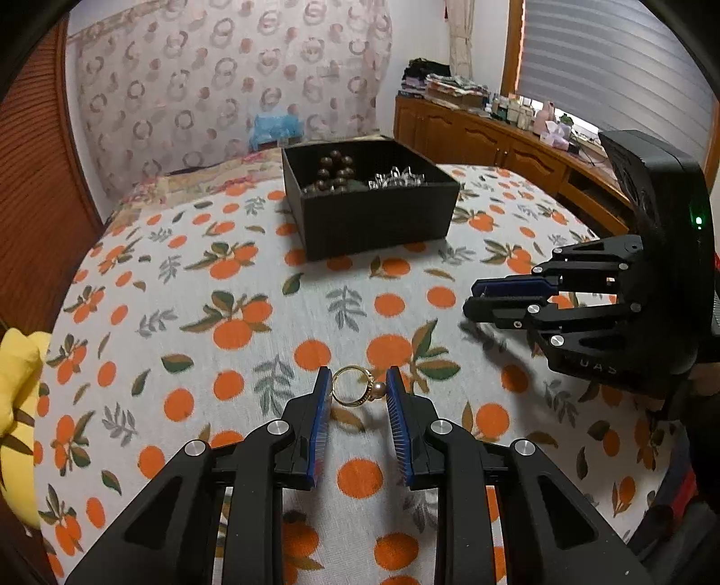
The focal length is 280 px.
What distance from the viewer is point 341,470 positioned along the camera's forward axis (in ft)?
0.367

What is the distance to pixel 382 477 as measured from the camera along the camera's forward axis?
0.361ft

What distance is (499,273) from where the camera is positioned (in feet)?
0.707

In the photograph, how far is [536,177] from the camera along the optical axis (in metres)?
1.095

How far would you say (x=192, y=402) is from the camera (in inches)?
5.02

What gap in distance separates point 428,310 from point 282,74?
2.087 m

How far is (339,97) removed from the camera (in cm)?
170.0

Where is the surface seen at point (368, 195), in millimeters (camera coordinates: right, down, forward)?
(6, -67, 184)

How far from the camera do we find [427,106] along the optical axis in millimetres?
1623

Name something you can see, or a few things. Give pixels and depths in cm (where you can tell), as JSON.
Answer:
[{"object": "gold ring", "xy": [354, 391]}, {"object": "wooden cabinet", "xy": [473, 141], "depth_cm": 139.2}, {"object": "yellow cloth", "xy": [16, 405]}, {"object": "open black box", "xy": [378, 224], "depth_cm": 20.6}, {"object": "tablecloth", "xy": [189, 279], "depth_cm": 19.5}]

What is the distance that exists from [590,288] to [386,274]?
149 millimetres

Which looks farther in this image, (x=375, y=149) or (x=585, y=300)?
(x=375, y=149)

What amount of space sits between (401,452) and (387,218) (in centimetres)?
16.8

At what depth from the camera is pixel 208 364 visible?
5.75 inches

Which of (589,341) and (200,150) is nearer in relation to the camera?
(589,341)

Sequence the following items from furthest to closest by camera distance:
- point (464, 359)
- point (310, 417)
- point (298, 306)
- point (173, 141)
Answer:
1. point (173, 141)
2. point (298, 306)
3. point (464, 359)
4. point (310, 417)

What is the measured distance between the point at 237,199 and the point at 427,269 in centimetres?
22.3

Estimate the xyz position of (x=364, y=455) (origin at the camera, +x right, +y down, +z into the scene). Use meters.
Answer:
(0.002, 0.079, 0.118)
